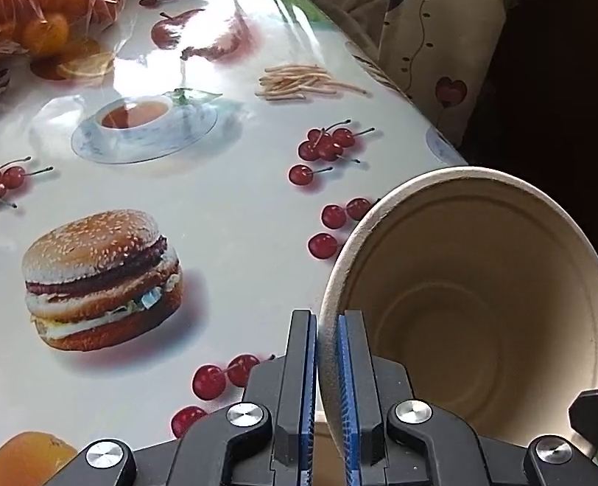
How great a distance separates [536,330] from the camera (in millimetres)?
177

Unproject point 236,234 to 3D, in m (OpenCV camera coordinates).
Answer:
(-0.039, -0.005, 0.280)

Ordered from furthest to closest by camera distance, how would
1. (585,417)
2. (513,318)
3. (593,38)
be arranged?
(593,38) > (513,318) > (585,417)

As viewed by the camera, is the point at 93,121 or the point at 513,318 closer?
the point at 513,318

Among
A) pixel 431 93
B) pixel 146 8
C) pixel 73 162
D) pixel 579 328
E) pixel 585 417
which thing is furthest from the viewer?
pixel 431 93

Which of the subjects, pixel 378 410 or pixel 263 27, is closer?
pixel 378 410

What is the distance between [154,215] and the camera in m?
0.27

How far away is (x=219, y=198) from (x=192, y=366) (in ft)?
0.37

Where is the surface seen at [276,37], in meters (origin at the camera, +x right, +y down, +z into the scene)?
(-0.022, -0.189, 0.389)

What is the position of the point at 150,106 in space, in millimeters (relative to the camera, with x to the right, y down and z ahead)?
(-113, -101, 317)

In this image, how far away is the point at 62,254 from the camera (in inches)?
9.52

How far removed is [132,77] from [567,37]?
0.84m

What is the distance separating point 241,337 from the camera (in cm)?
24.7

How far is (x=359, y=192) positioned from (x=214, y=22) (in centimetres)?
22.0

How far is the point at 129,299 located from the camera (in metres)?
0.24

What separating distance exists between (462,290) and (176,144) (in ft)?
0.71

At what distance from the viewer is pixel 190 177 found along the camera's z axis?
294 mm

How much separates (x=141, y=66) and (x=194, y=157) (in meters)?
0.11

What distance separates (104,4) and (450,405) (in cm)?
38.2

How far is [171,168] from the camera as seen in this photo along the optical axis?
11.55 inches

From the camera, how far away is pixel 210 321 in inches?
9.74

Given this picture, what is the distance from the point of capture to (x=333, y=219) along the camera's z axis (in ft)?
0.99

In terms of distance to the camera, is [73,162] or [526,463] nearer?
[526,463]
